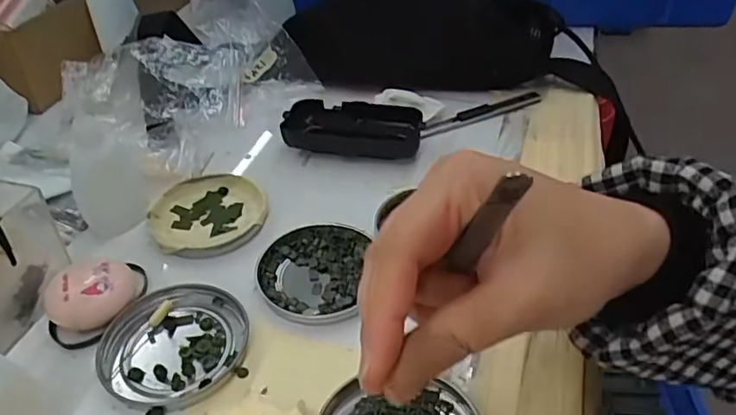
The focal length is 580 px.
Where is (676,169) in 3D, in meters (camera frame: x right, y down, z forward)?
(0.132, -0.016, 0.246)

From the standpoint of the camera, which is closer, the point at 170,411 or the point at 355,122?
the point at 170,411

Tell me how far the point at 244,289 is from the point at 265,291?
1.3cm

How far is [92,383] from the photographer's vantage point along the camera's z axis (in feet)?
0.989

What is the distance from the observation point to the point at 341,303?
1.121ft

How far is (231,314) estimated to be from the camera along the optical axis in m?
0.339

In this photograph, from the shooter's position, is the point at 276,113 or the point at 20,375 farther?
the point at 276,113

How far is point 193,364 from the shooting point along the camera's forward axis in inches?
12.37

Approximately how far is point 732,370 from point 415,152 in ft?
0.833

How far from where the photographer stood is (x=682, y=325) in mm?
227

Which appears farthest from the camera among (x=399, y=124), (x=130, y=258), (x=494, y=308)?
(x=399, y=124)

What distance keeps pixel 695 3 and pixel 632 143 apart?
0.682 ft

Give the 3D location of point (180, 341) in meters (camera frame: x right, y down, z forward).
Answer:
(-0.105, 0.075, 0.323)

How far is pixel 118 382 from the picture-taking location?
30.8cm

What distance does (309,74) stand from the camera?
54.6 centimetres

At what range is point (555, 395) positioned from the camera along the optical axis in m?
0.290

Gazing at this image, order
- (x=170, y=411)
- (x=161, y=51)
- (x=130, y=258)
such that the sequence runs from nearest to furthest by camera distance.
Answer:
(x=170, y=411), (x=130, y=258), (x=161, y=51)

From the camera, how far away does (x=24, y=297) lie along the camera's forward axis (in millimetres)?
332

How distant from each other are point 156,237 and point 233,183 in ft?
0.227

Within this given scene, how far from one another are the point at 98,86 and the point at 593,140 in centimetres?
44.4

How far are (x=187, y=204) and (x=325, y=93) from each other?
0.590ft

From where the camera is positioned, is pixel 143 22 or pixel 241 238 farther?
pixel 143 22

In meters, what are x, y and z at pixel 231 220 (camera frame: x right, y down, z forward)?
(-0.096, 0.009, 0.407)
